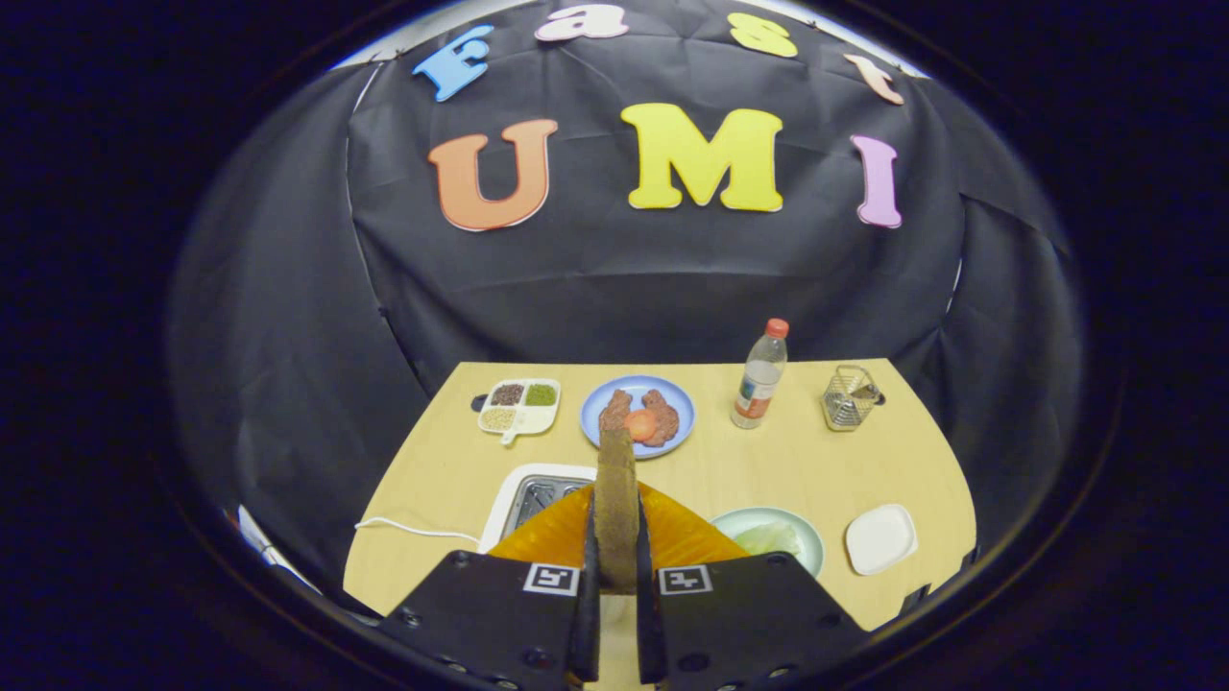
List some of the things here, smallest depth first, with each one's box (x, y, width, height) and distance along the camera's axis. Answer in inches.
1. lettuce leaf: [734, 520, 68, 37]; 12.3 in
2. light green plate: [710, 507, 115, 71]; 13.4 in
3. metal wire basket: [824, 365, 57, 66]; 16.8 in
4. clear plastic bottle: [731, 319, 57, 110]; 17.0 in
5. yellow letter M: [621, 103, 162, 109]; 19.5 in
6. brown cooked meat: [641, 389, 38, 58]; 21.1 in
7. brown cooked meat: [599, 390, 33, 41]; 21.2 in
8. orange letter U: [427, 119, 131, 113]; 22.0 in
9. blue plate: [580, 375, 115, 85]; 24.3 in

